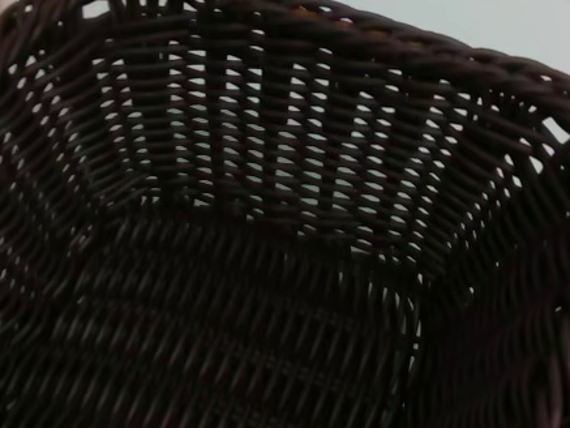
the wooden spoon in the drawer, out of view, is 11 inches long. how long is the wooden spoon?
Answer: the wooden spoon is 11 inches long.
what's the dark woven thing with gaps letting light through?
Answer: a wicker basket
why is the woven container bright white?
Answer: it isn't white, the woven container is a very dark brown.
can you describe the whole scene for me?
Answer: the camera is looking down into a dark brown wicker basket that looks empty. light shows through the gaps in the weave on the far side, and a pale plain surface is visible beyond the braided rim.
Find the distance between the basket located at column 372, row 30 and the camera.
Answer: 263 mm
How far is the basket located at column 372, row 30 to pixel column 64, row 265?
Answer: 153 mm
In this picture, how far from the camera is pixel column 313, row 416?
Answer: 293 mm
